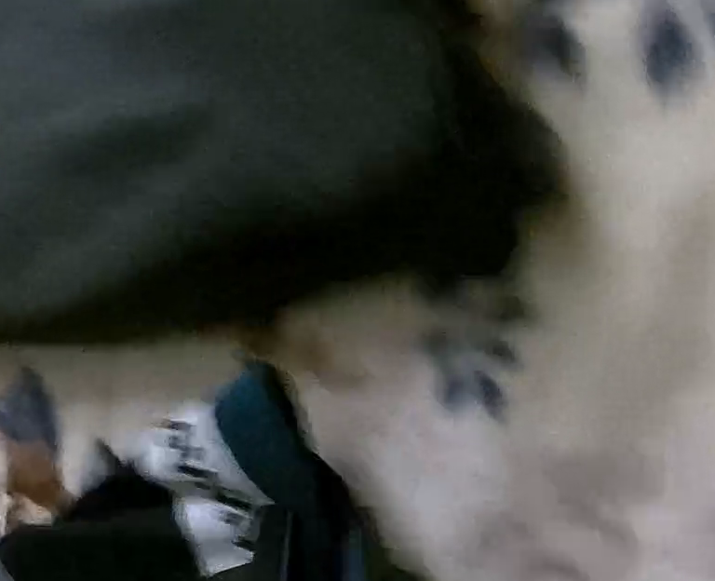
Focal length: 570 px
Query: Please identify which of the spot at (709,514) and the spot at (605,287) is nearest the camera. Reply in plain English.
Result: Closer: the spot at (709,514)
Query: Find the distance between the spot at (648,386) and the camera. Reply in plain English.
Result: The depth is 0.114 metres.
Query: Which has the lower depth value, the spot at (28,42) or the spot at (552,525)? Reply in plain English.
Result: The nearer one is the spot at (552,525).
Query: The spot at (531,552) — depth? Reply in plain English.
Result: It's roughly 0.118 metres from the lens.
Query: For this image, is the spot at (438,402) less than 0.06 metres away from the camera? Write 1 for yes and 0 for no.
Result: 0
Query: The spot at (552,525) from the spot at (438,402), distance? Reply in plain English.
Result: 0.041 metres or so.
